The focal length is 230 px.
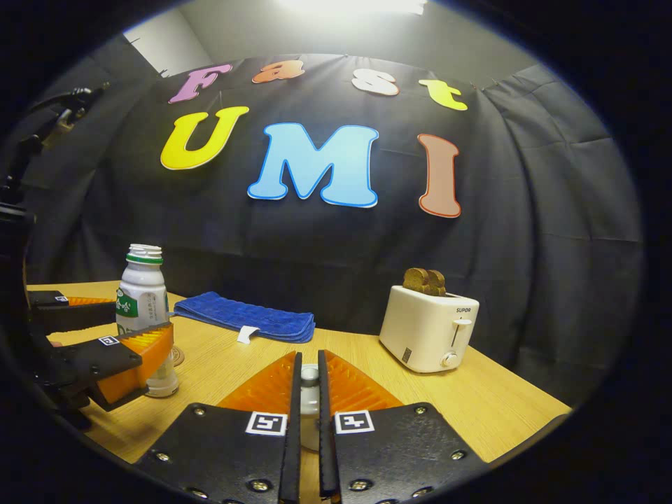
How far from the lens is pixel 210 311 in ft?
1.56

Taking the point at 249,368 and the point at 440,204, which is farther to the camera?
the point at 440,204

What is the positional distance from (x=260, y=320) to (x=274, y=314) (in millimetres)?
59

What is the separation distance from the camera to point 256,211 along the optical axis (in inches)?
23.26

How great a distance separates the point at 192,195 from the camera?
22.95 inches

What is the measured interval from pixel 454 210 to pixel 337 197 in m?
0.36

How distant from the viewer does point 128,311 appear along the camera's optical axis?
0.418 feet

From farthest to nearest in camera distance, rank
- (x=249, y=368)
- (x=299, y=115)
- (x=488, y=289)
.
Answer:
(x=299, y=115)
(x=488, y=289)
(x=249, y=368)

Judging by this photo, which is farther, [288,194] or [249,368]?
[288,194]

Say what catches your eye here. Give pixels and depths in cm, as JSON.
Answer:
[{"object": "toaster", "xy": [429, 327], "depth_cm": 34.0}, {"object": "folded blue cloth", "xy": [246, 318], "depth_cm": 47.0}]

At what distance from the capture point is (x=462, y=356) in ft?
1.10

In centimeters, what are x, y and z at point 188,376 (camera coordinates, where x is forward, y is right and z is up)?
(21.9, -20.4, -20.6)

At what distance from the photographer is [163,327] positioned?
14.1cm

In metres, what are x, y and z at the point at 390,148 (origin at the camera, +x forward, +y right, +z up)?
(0.609, 0.179, 0.362)

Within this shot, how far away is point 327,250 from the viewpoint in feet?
1.94

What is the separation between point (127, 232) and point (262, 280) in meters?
0.60

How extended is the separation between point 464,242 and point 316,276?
1.500 ft

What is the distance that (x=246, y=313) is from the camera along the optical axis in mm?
504
